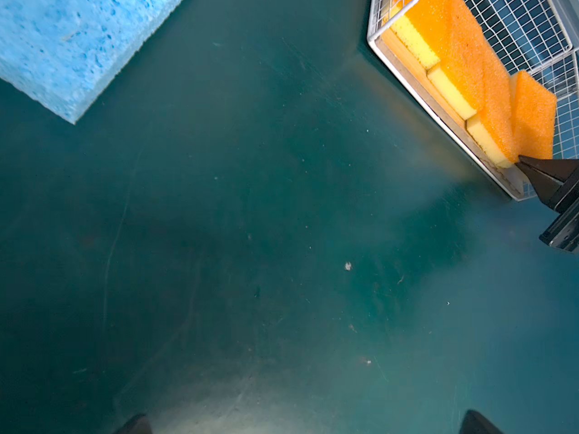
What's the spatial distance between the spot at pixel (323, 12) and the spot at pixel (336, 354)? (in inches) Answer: 9.1 inches
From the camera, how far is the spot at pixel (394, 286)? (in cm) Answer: 22.3 centimeters
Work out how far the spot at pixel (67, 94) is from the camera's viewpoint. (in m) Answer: 0.125 meters
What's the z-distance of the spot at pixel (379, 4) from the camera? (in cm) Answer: 26.9 centimeters
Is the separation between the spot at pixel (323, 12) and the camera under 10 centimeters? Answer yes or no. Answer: No
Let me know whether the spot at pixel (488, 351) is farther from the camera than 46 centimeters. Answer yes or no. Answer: No
